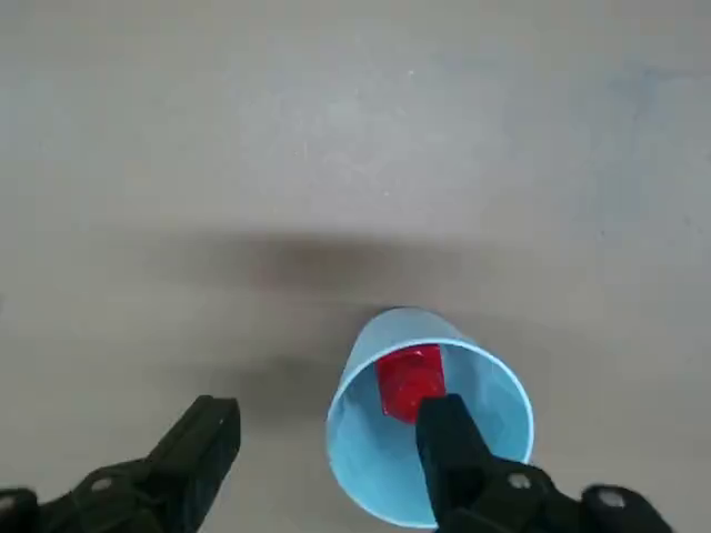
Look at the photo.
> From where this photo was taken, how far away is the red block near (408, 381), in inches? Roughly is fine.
about 7 in
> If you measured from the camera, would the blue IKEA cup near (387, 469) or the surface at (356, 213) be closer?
the blue IKEA cup near (387, 469)
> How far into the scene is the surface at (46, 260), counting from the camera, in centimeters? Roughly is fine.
about 22 cm
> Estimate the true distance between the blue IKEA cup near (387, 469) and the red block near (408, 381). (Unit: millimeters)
about 39 mm
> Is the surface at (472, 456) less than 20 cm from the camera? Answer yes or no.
yes
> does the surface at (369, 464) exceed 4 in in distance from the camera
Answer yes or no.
yes
